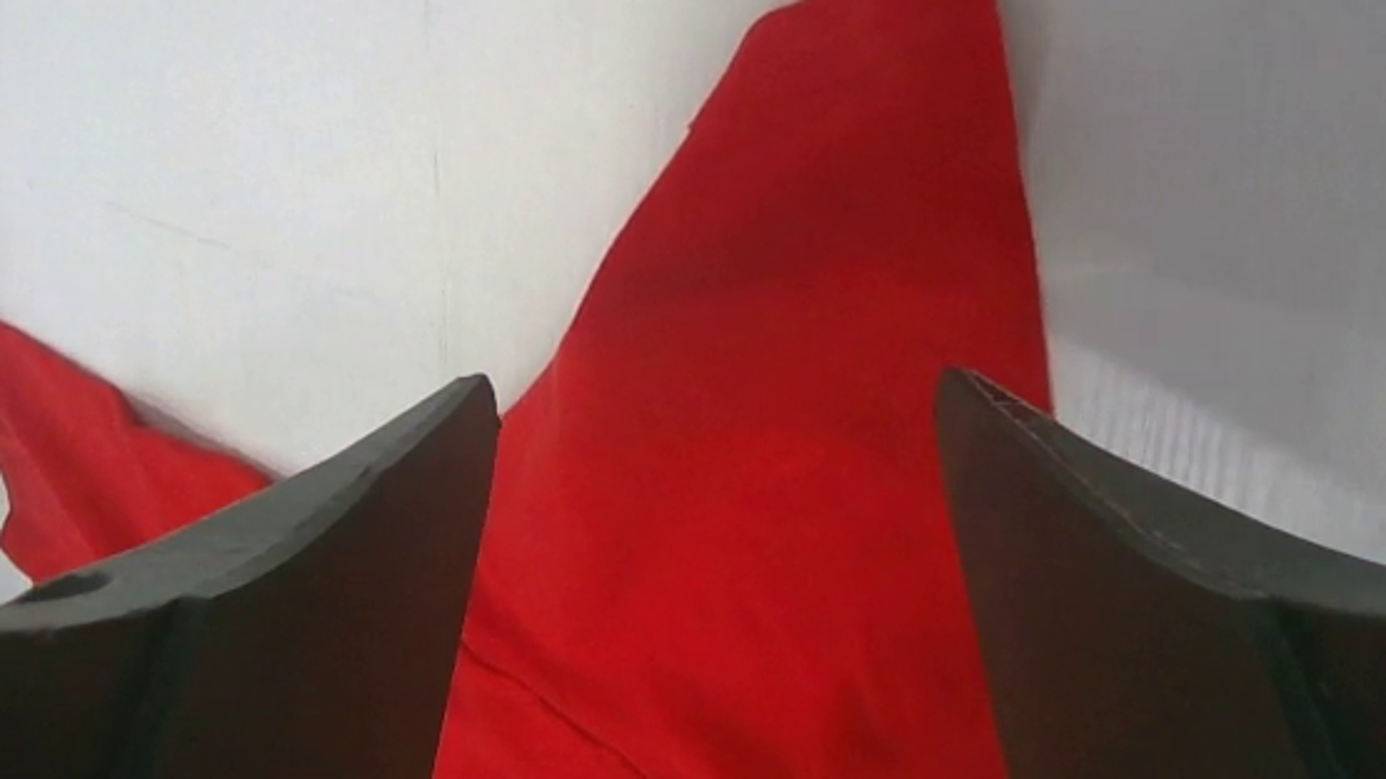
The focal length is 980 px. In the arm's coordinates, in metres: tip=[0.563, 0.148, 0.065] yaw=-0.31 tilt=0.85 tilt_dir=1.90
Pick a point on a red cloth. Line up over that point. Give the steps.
Red cloth: pixel (722, 662)
Spot straight below the gripper: (841, 333)
Gap right in the image ≈ -0.030 m
Gap up in the image ≈ -0.084 m
Image right, in the arm's axes = (cos(yaw), sin(yaw)) = (cos(-0.31), sin(-0.31)) = (0.952, -0.305)
Image up, in the arm's axes = (-sin(yaw), cos(yaw)) = (0.305, 0.952)
Move = gap right × image right + gap up × image up = -0.030 × (0.952, -0.305) + (-0.084) × (0.305, 0.952) = (-0.054, -0.071) m
New position = tip + move = (0.563, 0.148) + (-0.054, -0.071) = (0.509, 0.077) m
Length of the move = √((-0.054)² + (-0.071)²) = 0.089 m
Already lined up (within 0.02 m)? 0.089 ≥ 0.02, so no
